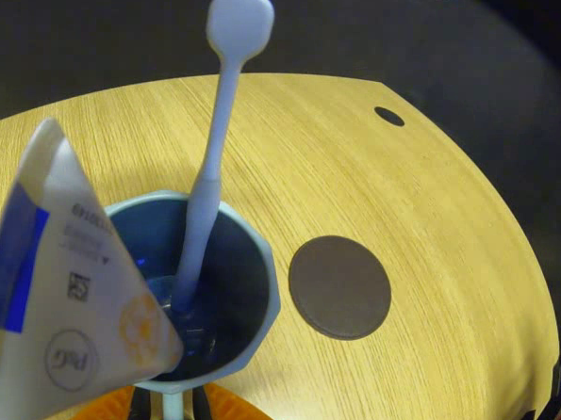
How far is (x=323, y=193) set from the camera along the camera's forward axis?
1.076 ft

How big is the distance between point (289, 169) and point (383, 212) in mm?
119

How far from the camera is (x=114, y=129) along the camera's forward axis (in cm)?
32.2

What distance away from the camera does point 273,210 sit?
294 mm

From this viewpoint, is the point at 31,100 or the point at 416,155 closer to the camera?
the point at 31,100

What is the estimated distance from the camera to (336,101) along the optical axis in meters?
0.483

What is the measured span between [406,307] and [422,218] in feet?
0.460

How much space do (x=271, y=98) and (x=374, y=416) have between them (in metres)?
0.456

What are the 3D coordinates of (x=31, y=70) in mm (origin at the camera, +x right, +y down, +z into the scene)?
(-286, -237, 258)

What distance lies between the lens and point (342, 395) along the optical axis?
20.1cm

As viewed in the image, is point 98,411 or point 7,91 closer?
point 98,411

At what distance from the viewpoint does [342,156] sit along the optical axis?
1.253 ft

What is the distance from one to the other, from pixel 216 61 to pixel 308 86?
162mm

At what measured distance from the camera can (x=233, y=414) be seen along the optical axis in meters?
0.088

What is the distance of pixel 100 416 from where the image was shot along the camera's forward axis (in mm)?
68

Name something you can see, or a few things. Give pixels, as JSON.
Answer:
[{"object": "coaster", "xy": [339, 286]}, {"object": "cup", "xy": [261, 296]}]

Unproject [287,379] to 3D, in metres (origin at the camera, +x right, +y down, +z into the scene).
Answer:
(0.015, 0.141, 0.197)

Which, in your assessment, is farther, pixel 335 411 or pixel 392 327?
pixel 392 327
